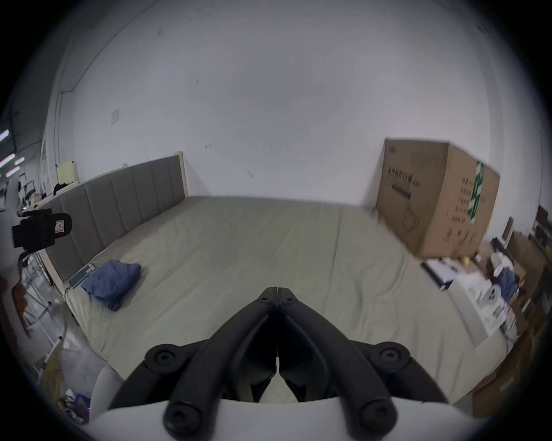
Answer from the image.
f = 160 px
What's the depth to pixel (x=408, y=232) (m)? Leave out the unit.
0.62
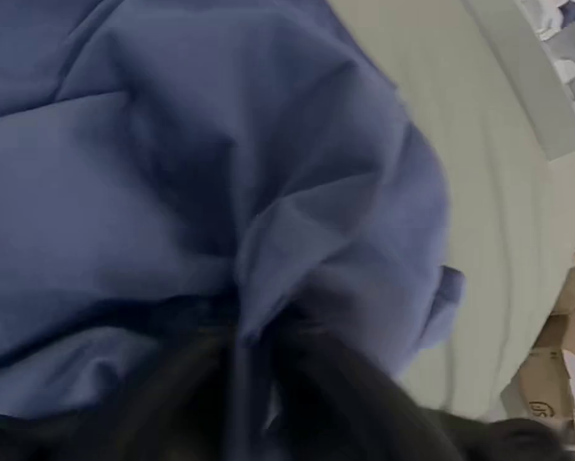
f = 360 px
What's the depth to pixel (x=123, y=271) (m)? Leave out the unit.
0.12
